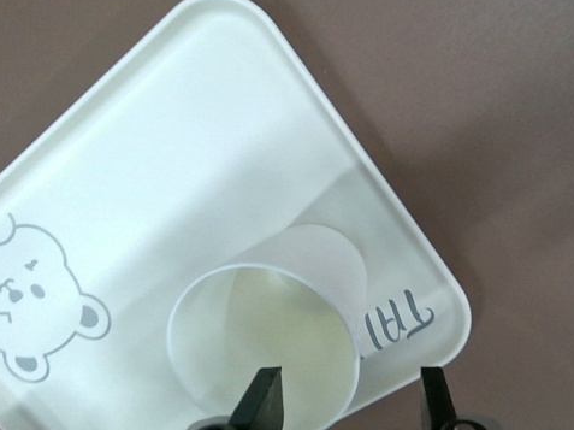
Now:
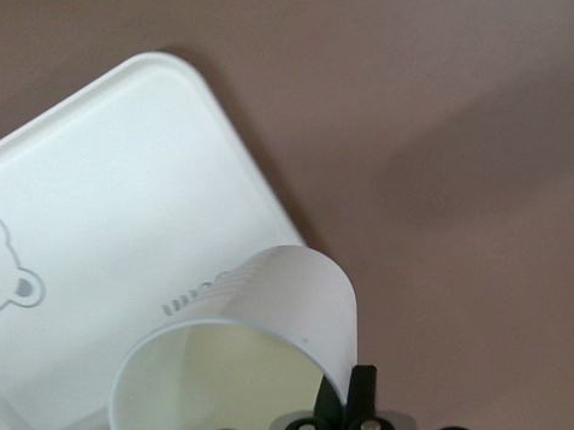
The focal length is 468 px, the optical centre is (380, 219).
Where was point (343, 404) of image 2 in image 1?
on the gripper
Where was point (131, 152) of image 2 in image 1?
[190, 133]
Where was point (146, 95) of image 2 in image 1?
[200, 55]
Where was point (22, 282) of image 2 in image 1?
[85, 310]
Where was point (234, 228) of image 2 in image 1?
[326, 218]
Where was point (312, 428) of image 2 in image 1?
on the gripper
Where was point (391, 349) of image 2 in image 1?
[545, 363]
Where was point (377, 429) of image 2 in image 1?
on the gripper
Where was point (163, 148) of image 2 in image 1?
[227, 123]
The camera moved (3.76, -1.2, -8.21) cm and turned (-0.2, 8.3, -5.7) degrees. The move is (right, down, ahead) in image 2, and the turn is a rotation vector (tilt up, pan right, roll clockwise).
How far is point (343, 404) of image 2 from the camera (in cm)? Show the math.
In image 1: it moves with the camera, so can't triangulate
Depth ~ 13.3 cm
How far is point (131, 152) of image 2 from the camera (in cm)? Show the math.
In image 1: (190, 133)
Lens distortion: small
Corrected for the turn = (190, 133) rotated by (0.2, -8.3, 5.7) degrees = (116, 102)
Parallax in y = 102 - 152 = -50 px
Pixels from centre = 102 - 219 = -117 px
Depth = (focal length * move down - pixels from centre * move ahead) / parallax = (468 * (-1.2) - (-117) * (-8.21)) / (-50) = (-561.6 - 960.57) / (-50) = -1522.17 / (-50) = 30.4 cm
